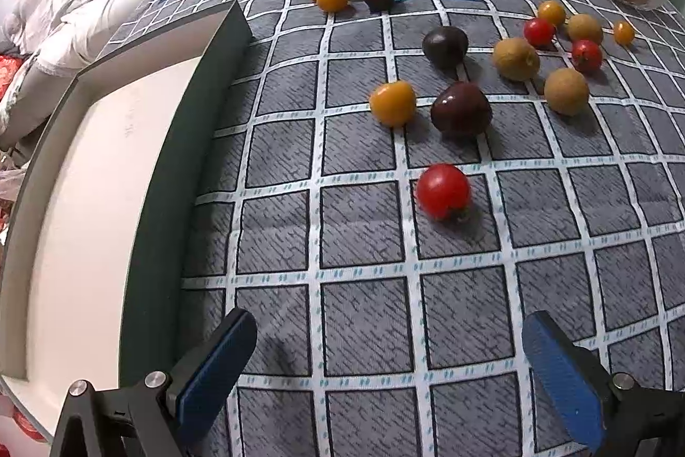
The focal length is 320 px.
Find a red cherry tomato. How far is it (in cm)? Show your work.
Location: (443, 189)
Edges: (417, 202), (467, 177)
Apparent span = sqrt((467 - 417)^2 + (202 - 177)^2) = 56 px
Real span ≈ 2.2 cm
Distance = focal length * real span / apparent span = 320 * 2.2 / 56 = 12.6 cm
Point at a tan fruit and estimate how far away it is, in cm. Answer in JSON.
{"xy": [567, 88], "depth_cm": 13.4}
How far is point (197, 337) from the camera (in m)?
0.12
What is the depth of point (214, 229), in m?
0.14
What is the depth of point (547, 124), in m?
0.15
